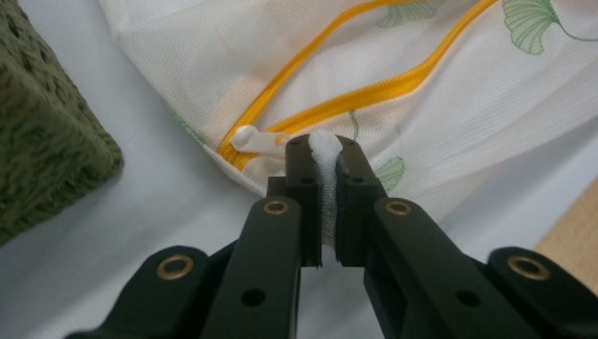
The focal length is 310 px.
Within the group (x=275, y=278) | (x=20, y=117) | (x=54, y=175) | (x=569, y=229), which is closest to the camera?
(x=275, y=278)

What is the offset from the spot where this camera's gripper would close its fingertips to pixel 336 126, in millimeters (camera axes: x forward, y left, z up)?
(7, -5, 19)

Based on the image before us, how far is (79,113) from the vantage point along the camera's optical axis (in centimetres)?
11.2

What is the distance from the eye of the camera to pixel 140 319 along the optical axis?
4.9 centimetres

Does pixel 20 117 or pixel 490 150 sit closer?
pixel 20 117

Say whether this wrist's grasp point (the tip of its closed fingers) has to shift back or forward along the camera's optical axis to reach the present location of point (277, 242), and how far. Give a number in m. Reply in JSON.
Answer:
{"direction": "back", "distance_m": 0.049}

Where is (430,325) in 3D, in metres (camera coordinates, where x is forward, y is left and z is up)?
(0.049, -0.021, -0.025)

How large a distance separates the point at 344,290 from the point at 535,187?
3.62 inches

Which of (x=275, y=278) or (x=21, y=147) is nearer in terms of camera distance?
(x=275, y=278)

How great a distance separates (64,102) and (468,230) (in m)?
0.156

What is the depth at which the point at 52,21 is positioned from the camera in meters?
0.143

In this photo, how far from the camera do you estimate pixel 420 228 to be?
0.066 metres

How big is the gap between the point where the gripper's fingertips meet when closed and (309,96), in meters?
0.034

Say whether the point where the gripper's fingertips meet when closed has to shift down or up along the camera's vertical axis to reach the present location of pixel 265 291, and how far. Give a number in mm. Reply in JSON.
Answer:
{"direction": "down", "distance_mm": 19}

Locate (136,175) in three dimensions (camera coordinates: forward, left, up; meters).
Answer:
(0.118, 0.063, -0.002)

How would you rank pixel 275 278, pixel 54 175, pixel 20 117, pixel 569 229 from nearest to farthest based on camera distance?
1. pixel 275 278
2. pixel 20 117
3. pixel 54 175
4. pixel 569 229

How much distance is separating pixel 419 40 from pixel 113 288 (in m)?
0.165

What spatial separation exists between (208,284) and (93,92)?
0.114m

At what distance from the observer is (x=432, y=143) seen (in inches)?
4.70

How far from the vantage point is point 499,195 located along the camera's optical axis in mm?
124

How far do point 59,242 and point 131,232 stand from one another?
0.024m

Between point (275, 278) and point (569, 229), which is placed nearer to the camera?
point (275, 278)

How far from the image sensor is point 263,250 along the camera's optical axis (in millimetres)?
61

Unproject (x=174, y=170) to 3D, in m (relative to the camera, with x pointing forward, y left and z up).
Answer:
(0.120, 0.049, 0.000)

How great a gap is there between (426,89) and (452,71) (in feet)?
0.067

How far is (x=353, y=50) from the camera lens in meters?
0.139

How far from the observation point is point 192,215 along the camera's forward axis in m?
0.114
